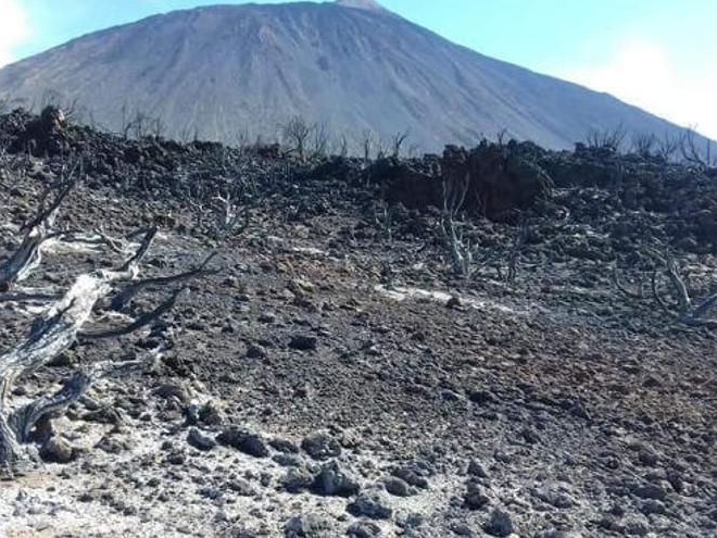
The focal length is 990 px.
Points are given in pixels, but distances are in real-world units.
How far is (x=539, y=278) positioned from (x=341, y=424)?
8.34 meters

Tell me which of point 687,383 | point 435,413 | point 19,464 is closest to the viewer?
point 19,464

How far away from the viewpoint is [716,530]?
4.16 metres

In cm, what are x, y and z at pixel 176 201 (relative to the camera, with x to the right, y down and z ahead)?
(-331, -123, 1787)

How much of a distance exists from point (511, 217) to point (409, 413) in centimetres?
1506

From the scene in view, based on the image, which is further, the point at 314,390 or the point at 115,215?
the point at 115,215

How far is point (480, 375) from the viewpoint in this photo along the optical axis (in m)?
6.34

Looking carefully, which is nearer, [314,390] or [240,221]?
[314,390]

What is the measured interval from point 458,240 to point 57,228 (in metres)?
5.67

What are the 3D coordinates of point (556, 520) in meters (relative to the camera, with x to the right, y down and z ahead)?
(0.80, 1.01, 4.00)

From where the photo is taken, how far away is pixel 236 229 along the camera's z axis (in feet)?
46.8

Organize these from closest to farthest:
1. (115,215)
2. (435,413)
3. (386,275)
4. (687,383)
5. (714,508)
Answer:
(714,508) < (435,413) < (687,383) < (386,275) < (115,215)

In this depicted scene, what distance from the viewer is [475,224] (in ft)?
62.5

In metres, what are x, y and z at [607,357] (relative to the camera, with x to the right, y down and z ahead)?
(1.93, 0.68, 7.74)

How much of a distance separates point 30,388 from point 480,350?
3548 millimetres

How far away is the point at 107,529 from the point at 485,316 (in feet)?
19.8

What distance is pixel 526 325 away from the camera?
8861 millimetres

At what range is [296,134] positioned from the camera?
34878 millimetres

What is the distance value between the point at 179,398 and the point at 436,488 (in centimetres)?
137

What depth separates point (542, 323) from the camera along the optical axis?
915cm

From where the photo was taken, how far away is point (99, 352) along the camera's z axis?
549cm

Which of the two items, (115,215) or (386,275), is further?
(115,215)

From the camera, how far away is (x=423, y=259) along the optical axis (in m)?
13.7
